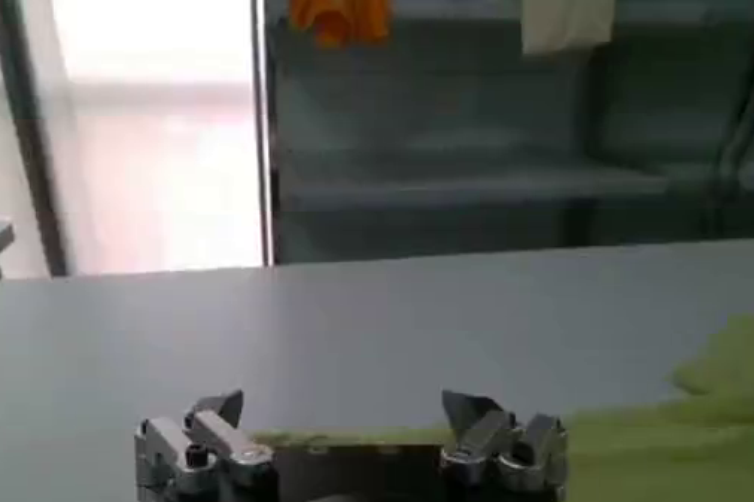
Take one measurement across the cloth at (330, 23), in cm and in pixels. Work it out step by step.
True size ≈ 17.5 cm
Opposite edges: (292, 23), (388, 23)
Size in pixels = 388 - 292 = 96 px
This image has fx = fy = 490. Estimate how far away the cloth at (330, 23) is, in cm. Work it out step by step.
Depth = focal length · true size / size in pixels = 490 · 17.5 / 96 = 89.3 cm
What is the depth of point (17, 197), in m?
1.554
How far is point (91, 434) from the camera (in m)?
0.275
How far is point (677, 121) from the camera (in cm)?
131.4
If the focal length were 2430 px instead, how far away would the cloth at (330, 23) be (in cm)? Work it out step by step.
Depth = focal length · true size / size in pixels = 2430 · 17.5 / 96 = 443.0 cm
